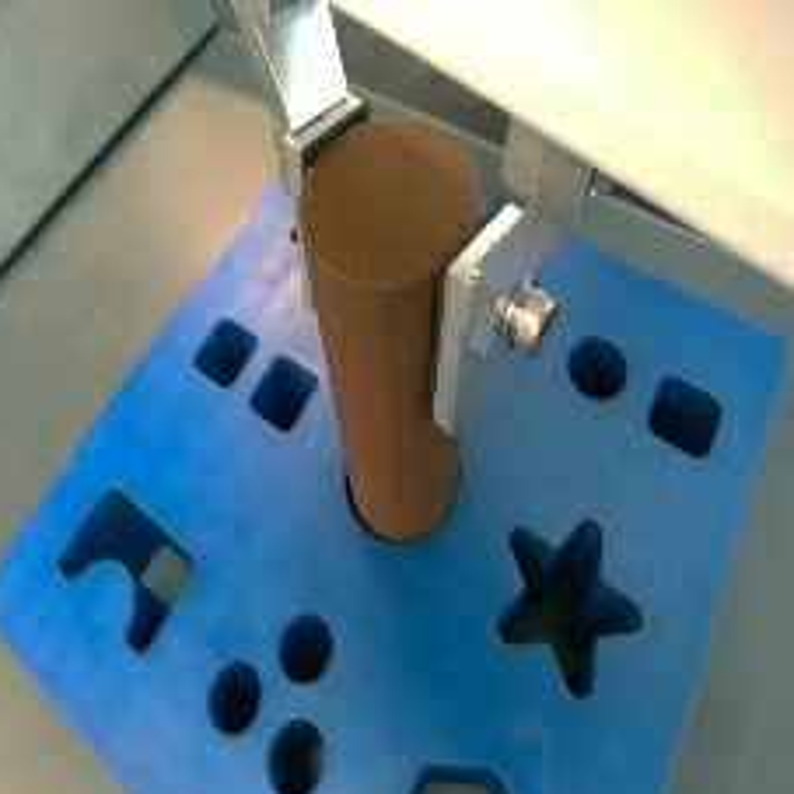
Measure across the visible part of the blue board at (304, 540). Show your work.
Actual span ≈ 23.8 cm
Edges: (63, 471), (702, 654)
Span in the image = sqrt((702 - 63)^2 + (654 - 471)^2) = 665 px
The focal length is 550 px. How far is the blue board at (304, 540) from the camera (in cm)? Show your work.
Distance from the camera = focal length * actual span / span in the image = 550 * 23.8 / 665 = 19.7 cm
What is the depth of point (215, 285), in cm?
25.1
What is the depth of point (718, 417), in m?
0.199
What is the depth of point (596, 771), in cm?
16.0
